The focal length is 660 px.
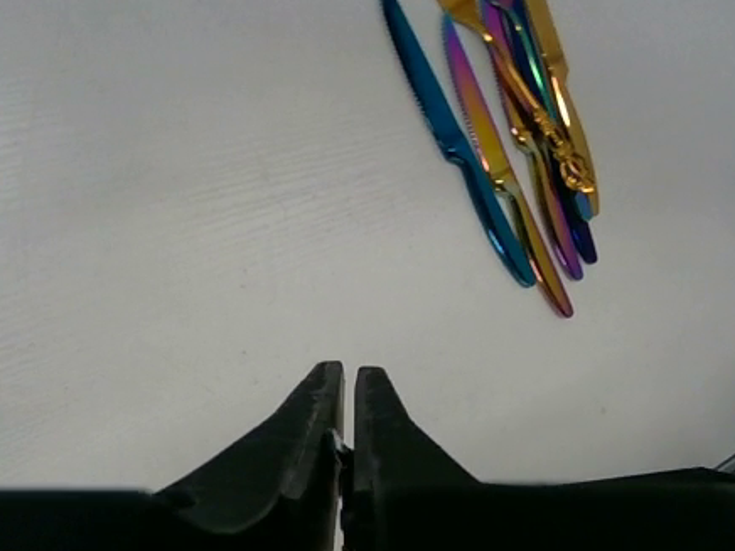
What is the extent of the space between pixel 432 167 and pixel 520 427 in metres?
0.18

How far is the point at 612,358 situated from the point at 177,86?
1.115 ft

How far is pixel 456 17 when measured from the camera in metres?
0.42

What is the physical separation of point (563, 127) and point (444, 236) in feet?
0.40

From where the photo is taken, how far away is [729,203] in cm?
53.1

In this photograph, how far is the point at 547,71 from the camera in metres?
0.44

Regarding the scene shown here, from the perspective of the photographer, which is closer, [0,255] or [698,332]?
[0,255]

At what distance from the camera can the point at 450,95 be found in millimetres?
416

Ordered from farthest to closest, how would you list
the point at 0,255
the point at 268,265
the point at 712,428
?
1. the point at 712,428
2. the point at 268,265
3. the point at 0,255

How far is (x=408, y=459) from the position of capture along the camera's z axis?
0.294ft

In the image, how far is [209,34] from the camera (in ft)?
1.15

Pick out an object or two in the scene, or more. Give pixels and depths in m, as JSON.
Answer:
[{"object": "pale table", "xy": [95, 226], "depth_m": 0.324}]

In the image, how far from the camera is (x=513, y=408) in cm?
43.0

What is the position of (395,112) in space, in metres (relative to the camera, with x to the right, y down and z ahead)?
(0.017, -0.097, 0.398)

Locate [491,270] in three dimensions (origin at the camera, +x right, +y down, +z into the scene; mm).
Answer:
(80, -3, 426)

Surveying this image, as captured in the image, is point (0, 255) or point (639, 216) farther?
point (639, 216)

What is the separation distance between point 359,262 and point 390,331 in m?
0.04

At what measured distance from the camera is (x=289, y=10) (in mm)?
371
